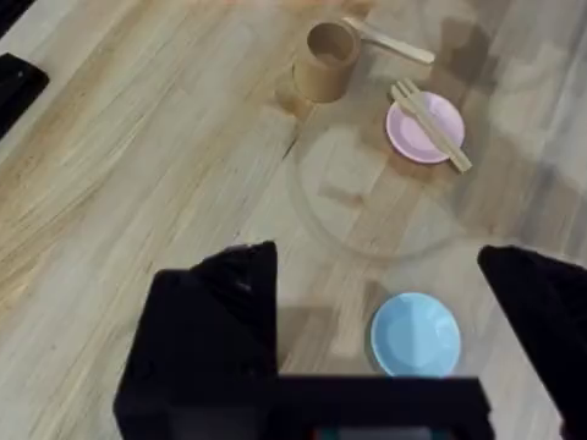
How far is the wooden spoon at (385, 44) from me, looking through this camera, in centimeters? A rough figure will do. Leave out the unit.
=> 49
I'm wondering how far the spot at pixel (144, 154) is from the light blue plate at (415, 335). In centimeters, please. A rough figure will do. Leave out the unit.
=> 30
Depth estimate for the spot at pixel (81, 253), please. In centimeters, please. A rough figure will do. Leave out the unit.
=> 39
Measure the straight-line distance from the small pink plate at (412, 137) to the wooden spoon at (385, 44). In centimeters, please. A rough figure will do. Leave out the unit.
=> 11
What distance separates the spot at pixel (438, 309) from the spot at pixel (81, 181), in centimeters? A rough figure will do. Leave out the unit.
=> 35
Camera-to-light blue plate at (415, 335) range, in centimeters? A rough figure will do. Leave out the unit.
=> 40
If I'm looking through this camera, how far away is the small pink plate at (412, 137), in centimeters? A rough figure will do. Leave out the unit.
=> 46
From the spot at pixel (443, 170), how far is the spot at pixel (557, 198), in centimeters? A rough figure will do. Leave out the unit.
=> 12
